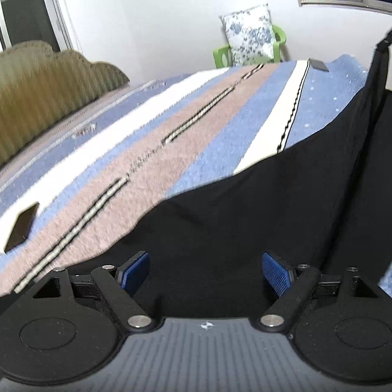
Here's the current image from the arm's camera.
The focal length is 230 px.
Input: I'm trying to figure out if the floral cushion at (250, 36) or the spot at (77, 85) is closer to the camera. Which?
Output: The floral cushion at (250, 36)
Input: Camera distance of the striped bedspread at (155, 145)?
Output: Roughly 506 millimetres
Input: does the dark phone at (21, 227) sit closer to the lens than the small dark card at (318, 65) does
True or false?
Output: True
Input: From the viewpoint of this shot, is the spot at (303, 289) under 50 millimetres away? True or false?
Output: False
